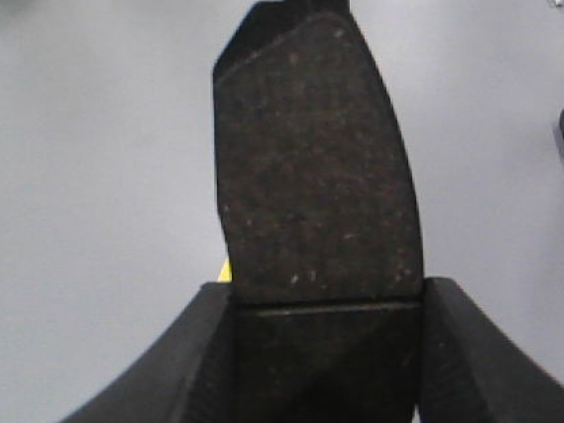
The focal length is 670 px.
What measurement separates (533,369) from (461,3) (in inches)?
116.60

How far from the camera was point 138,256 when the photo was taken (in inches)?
65.23

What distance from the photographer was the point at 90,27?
2766 millimetres

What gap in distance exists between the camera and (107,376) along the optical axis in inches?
54.11

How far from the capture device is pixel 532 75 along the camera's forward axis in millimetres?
2284

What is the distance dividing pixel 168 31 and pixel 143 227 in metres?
1.23

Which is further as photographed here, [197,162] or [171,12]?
[171,12]

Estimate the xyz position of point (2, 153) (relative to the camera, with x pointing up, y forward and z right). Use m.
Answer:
(0.175, 2.055, -0.830)

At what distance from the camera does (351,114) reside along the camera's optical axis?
0.407 ft

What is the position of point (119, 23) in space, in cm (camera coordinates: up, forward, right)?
(78.3, 278.8, -67.2)

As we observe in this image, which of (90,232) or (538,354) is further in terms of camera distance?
(90,232)

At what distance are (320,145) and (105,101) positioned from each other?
2.27m

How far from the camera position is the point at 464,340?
0.330 feet

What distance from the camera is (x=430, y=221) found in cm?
170.4

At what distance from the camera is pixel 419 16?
2.73 metres

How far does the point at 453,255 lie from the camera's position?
1.61 metres

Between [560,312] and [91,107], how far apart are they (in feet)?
5.16

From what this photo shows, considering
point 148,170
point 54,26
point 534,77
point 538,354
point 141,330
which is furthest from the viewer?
point 54,26

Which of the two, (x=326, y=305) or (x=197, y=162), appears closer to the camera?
(x=326, y=305)

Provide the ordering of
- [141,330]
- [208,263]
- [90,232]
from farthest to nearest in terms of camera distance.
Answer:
[90,232] > [208,263] > [141,330]

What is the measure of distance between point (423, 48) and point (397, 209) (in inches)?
98.47

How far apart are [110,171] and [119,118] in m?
0.29

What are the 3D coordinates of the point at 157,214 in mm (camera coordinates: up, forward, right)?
(-7, 1778, -322)
